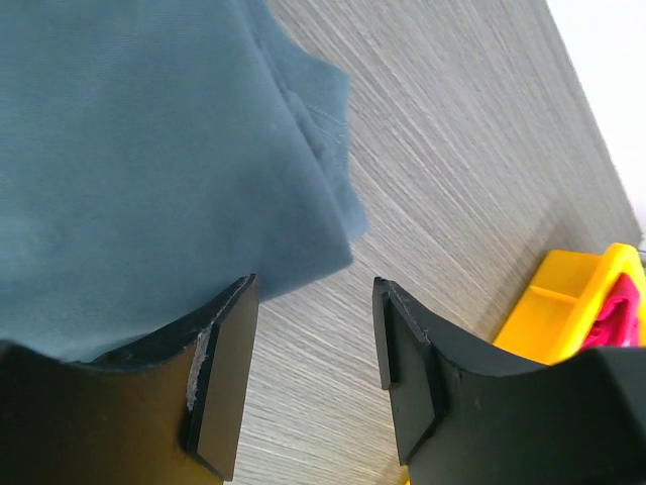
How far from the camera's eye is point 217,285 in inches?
7.62

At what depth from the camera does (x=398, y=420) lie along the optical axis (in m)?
0.11

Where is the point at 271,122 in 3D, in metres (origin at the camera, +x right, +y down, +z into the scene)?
(-0.026, -0.057, 0.190)

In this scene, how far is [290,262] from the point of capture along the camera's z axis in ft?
0.70

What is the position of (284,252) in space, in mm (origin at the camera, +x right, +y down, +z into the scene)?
(-21, 5, 209)

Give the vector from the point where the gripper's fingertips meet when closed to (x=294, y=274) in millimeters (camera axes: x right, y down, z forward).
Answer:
(-14, 0, 67)

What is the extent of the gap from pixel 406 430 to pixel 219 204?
0.425ft

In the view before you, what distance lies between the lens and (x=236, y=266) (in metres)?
0.20

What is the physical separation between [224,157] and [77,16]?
75mm

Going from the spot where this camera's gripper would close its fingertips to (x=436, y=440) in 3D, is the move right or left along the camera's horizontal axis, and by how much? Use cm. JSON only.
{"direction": "right", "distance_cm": 2.5}

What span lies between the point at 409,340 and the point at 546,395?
5.3 cm

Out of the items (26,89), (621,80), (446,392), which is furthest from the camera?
(621,80)

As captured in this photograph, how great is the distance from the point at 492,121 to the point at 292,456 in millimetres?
266

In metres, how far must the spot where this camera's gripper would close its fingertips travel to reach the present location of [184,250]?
0.07

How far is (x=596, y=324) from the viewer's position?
0.984 ft

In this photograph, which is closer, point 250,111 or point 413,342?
point 413,342

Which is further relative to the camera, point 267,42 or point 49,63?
point 267,42

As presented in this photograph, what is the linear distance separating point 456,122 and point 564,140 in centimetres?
14.0

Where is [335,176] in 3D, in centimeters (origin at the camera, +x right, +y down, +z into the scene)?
(0.6, -3.7, 22.0)

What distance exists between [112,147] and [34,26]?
0.154ft

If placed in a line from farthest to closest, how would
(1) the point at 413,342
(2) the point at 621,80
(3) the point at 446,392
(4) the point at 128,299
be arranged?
(2) the point at 621,80, (4) the point at 128,299, (1) the point at 413,342, (3) the point at 446,392

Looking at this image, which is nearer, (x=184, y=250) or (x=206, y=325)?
(x=206, y=325)

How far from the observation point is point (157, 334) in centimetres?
9.0

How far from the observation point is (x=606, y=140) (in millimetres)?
375

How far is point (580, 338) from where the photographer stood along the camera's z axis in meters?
0.29

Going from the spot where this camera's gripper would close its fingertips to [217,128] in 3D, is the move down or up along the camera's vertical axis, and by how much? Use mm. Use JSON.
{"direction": "up", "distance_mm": 69}

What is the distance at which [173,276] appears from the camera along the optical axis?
182 mm
